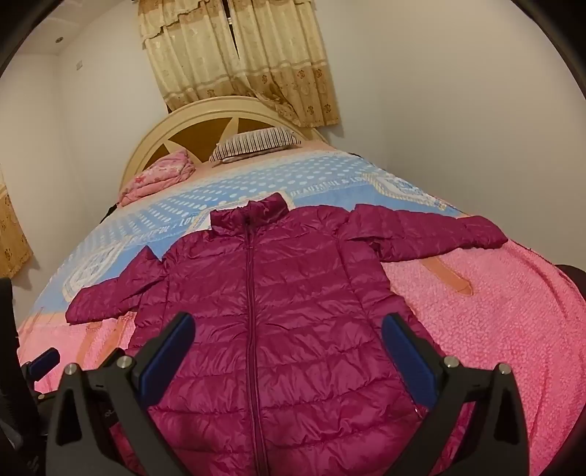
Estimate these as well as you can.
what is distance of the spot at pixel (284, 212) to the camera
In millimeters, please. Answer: 503 mm
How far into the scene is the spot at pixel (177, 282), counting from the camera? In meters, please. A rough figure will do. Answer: 0.37 m
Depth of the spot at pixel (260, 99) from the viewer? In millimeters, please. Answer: 1506 mm
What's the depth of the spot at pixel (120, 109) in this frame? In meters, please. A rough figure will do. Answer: 1.28 m
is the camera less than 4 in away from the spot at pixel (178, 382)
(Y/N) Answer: N
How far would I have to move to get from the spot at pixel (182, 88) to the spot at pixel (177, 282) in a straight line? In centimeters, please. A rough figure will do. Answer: 184 cm
